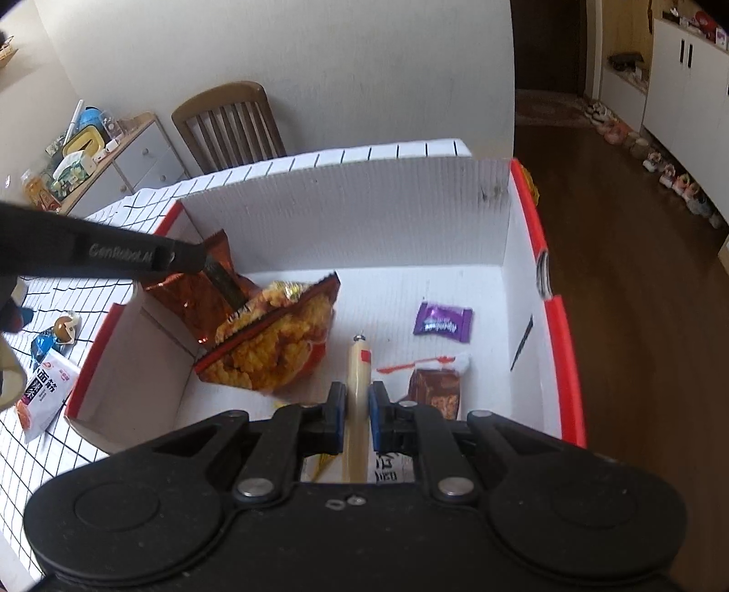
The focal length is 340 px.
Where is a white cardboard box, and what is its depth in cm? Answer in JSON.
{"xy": [411, 222], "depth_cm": 25.0}
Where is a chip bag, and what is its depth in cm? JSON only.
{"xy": [274, 342], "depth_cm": 19.9}
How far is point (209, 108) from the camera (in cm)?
93.4
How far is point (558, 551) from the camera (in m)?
0.035
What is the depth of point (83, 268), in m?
0.139
